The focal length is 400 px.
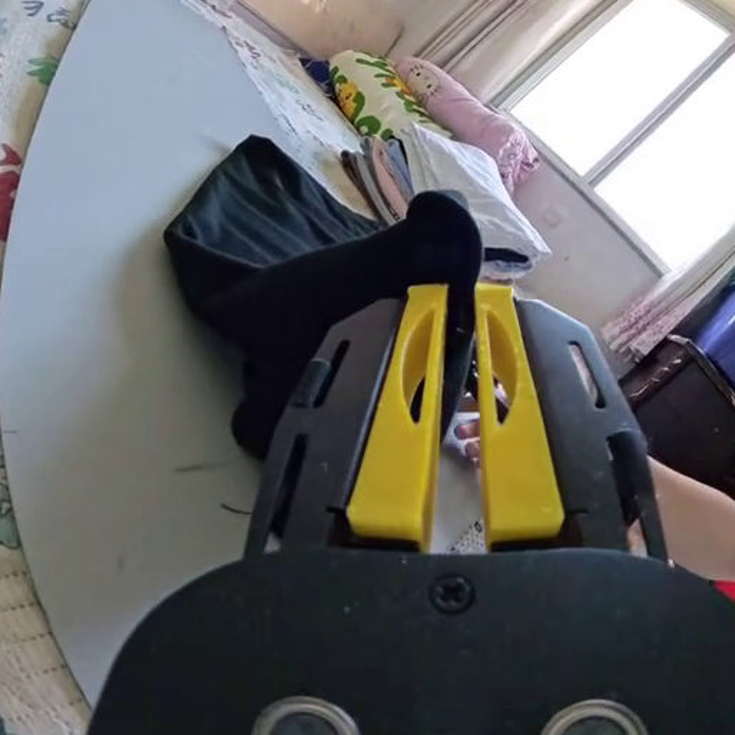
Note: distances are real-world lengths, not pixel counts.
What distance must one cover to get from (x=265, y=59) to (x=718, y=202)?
85.82 inches

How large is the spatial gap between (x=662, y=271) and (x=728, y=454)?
95.4 centimetres

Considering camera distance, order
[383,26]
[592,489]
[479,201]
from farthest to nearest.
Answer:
[383,26] > [479,201] > [592,489]

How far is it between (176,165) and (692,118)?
2392 millimetres

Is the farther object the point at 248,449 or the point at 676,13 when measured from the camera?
the point at 676,13

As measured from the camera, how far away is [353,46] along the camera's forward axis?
1957mm

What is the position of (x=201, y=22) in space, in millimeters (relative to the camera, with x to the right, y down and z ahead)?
(-571, -959, 871)

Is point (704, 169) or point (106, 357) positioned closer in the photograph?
point (106, 357)

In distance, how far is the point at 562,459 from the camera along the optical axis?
7.1cm

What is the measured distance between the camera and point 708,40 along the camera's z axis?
117.6 centimetres

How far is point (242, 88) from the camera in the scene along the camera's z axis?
2.441ft

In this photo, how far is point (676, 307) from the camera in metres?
1.302

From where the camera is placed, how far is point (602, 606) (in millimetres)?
45

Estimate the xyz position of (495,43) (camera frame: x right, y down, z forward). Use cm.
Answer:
(62.7, -176.2, 164.1)

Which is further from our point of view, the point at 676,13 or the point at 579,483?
the point at 676,13

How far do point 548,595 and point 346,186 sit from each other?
86.0cm

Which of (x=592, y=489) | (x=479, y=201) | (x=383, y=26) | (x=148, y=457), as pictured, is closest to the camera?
(x=592, y=489)

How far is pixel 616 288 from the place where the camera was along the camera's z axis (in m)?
1.602

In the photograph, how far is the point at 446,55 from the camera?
5.881ft

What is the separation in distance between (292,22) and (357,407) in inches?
97.04

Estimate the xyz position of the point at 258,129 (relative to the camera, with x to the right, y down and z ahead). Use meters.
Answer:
(-0.217, -0.411, 0.639)

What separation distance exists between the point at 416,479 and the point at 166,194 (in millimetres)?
372

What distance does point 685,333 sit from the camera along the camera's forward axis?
4.159 feet
